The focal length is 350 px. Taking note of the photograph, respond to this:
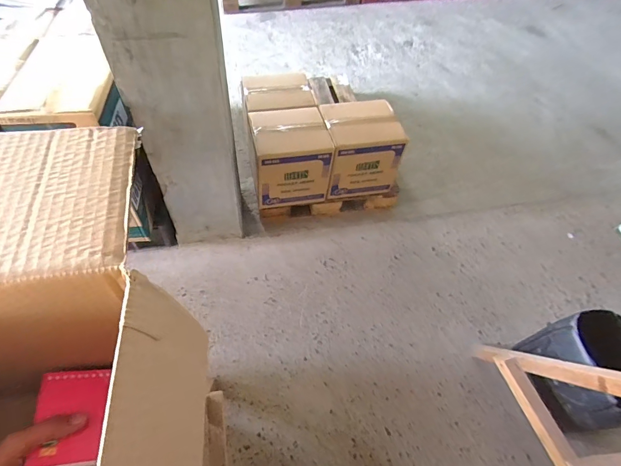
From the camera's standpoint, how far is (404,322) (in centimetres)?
141.8

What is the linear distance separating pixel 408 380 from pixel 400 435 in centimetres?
19.2

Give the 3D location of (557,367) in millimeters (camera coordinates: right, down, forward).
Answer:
(678, 375, 1011)

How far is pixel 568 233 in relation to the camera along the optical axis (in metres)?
1.735

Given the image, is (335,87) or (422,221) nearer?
(422,221)

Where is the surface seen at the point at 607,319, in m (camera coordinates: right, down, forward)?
(0.908, 0.269, 1.147)

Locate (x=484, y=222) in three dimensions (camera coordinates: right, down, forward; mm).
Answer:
(825, -48, 1749)

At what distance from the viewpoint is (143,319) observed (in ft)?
0.641

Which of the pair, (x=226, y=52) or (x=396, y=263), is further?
(x=226, y=52)

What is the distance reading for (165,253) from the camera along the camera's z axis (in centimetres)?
152.0

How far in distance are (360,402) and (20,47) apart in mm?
1644

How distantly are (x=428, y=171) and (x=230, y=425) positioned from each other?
1.621m

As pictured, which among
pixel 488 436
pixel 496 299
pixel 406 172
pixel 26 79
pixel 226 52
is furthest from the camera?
pixel 226 52

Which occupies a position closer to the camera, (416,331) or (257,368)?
(257,368)

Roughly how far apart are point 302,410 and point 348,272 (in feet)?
1.956

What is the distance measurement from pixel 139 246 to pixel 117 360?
4.849 feet

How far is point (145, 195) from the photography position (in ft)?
4.414

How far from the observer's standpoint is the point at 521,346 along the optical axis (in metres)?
1.202

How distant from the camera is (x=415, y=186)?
1.960m

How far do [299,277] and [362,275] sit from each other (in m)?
0.275

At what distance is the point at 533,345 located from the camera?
116.4 centimetres

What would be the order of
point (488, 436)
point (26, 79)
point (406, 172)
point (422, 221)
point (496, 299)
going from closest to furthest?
point (26, 79), point (488, 436), point (496, 299), point (422, 221), point (406, 172)

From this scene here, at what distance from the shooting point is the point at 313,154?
4.492 ft
